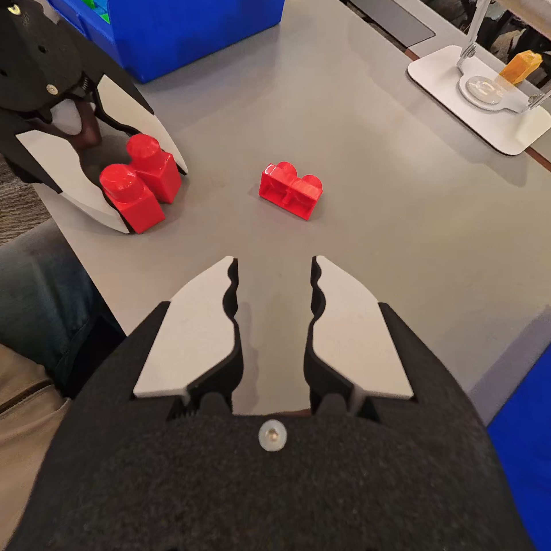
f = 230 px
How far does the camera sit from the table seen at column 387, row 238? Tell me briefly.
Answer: Around 27.1 cm.
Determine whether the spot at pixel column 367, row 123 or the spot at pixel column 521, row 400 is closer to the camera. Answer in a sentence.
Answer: Pretty sure it's the spot at pixel column 521, row 400.
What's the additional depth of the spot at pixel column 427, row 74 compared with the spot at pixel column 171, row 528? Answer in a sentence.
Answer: That's about 34.8 cm.
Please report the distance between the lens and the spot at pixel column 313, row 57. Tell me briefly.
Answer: 36.7 cm or so.
